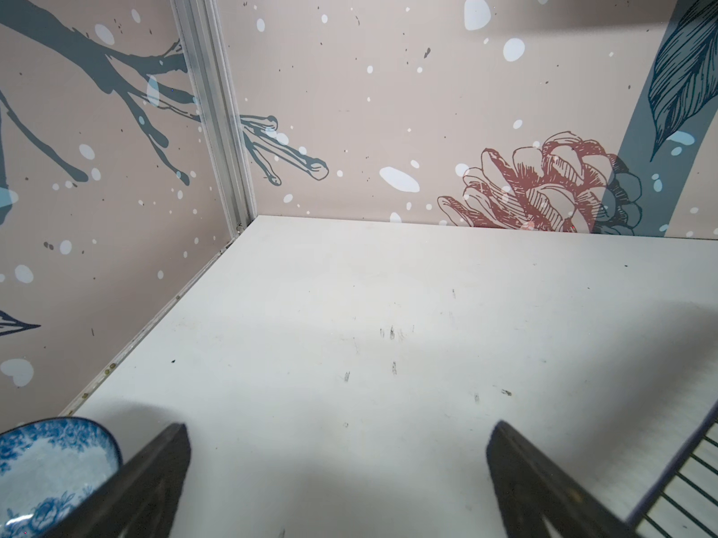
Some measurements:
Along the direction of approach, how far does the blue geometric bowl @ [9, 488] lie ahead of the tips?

Something like 0.037 metres.

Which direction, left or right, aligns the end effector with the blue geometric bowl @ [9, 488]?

That's left.

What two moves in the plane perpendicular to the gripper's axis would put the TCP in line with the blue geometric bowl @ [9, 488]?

Go 0.177 metres left and 0.090 metres down.

